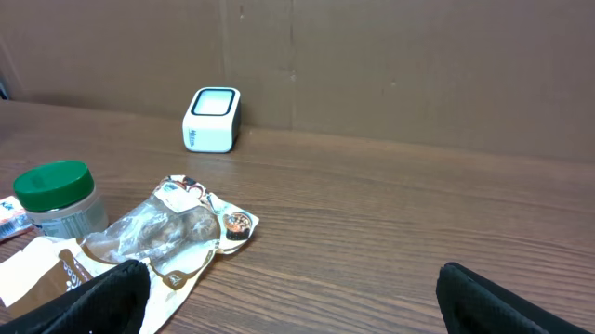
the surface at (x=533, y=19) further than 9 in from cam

yes

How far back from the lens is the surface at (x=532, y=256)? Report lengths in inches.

13.3 in

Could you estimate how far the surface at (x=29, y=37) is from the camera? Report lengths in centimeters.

72.7 cm

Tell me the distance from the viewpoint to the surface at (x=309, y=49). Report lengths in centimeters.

56.3 cm

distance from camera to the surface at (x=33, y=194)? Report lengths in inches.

11.4 in

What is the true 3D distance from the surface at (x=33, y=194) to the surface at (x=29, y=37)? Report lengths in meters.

0.678 m

